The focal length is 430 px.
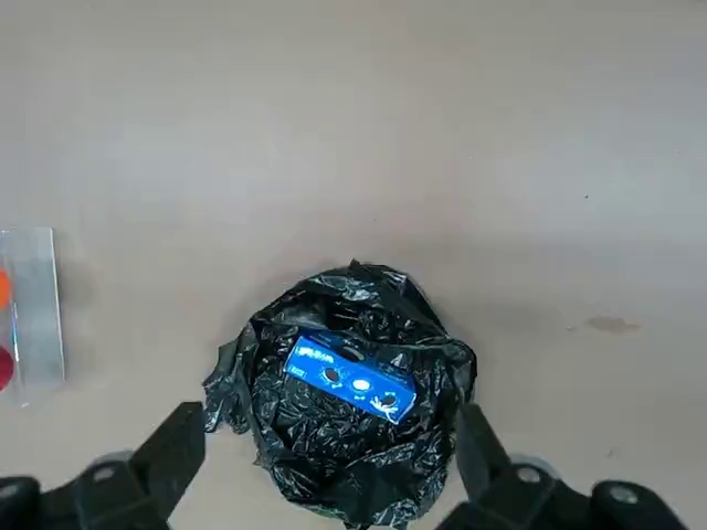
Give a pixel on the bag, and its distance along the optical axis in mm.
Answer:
[355,432], 637 mm

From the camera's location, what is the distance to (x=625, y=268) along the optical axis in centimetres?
61.5

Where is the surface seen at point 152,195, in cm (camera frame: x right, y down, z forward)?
(-28.0, -10.4, 59.0)

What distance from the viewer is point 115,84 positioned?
0.568m

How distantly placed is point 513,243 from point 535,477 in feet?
1.811

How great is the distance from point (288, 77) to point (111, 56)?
23.7 cm

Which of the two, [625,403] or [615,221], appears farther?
[625,403]

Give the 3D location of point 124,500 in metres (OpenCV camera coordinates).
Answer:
(-0.046, 0.046, 0.085)

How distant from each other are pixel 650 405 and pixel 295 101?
68.9 cm

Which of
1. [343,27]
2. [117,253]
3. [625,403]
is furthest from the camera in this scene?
[625,403]

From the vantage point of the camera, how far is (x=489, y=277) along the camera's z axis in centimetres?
61.5

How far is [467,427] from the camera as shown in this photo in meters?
0.125

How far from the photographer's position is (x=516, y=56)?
1.861ft

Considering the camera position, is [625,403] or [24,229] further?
[625,403]

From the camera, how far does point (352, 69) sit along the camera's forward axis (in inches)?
22.35

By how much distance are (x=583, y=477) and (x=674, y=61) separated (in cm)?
61.7

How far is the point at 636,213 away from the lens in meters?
0.602

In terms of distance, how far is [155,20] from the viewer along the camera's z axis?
556mm
